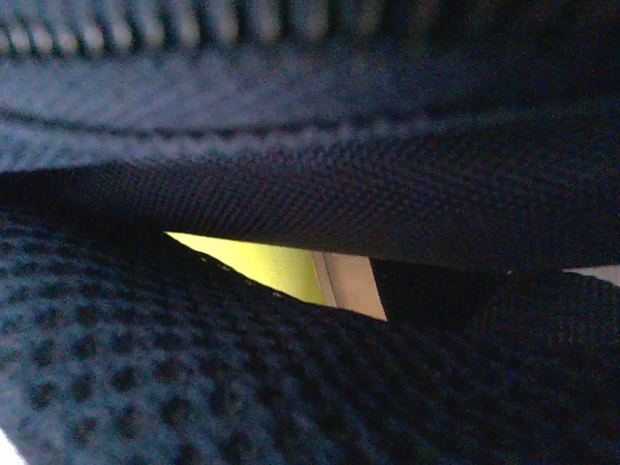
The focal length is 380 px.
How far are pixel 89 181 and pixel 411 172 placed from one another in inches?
2.15

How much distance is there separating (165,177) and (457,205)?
0.161 ft

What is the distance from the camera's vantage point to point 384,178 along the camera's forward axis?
0.060m

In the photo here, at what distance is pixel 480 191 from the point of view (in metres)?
0.060

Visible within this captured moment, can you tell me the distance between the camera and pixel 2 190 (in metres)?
0.069

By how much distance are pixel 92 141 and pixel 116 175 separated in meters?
0.011

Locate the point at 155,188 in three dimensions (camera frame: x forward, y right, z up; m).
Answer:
(0.067, -0.027, 0.008)

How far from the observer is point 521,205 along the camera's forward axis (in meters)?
0.061

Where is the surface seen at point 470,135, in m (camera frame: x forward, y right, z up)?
(0.054, 0.023, 0.014)

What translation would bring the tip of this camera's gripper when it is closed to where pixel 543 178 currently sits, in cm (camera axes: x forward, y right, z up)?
(-3.6, 3.5, 4.4)

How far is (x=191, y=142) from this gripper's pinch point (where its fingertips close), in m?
0.065

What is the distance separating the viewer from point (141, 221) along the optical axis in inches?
2.98

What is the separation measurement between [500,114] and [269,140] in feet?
0.104

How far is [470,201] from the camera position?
62 mm

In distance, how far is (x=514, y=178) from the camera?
0.058 m

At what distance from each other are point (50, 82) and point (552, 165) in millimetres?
71

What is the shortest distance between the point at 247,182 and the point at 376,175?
2.1cm

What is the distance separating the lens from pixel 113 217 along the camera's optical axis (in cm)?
7.5

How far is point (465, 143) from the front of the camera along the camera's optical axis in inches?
2.17

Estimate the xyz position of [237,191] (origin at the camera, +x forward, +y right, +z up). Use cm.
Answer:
(6.6, -1.2, 0.8)
